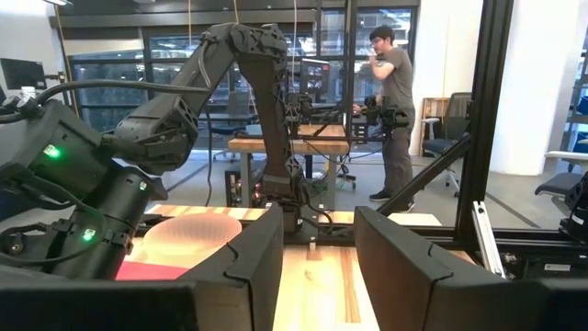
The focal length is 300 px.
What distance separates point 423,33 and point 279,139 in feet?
14.14

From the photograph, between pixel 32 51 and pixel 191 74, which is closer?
pixel 191 74

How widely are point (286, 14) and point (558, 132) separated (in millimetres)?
3812

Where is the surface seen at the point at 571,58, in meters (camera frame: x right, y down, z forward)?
(3.319, -1.327, 3.557)

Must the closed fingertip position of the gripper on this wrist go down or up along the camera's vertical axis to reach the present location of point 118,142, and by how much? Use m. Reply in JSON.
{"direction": "up", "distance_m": 0.044}

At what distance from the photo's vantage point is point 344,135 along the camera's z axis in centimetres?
209.8

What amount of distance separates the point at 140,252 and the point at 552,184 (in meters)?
2.46

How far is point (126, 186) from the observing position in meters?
0.29

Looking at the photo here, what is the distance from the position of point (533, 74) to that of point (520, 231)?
13.240ft

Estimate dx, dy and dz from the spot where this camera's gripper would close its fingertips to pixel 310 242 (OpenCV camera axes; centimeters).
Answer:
(2.1, 13.3, 50.4)

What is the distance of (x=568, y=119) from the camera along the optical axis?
3.84 m

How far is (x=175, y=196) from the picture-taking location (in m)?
3.22

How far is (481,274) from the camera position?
60 mm

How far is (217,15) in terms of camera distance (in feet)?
12.49

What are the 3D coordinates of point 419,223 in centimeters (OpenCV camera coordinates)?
(29.1, 13.1, 70.0)

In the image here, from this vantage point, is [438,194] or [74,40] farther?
[74,40]

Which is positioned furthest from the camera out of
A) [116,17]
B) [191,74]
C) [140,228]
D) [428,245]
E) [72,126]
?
[116,17]

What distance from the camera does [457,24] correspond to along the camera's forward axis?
3886 mm

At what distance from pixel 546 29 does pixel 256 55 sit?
4.51 meters

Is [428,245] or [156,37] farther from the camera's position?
[156,37]

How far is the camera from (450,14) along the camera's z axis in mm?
3895

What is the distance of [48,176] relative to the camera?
0.24 m

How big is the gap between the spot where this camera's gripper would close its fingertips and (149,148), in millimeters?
249

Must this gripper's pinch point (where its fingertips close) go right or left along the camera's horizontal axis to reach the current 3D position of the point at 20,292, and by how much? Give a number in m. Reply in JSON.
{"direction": "left", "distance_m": 0.042}

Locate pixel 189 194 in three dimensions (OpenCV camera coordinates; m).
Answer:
(-1.168, 0.286, 3.271)

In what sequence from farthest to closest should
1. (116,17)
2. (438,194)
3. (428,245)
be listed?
(116,17) → (438,194) → (428,245)

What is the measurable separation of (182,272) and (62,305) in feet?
1.45
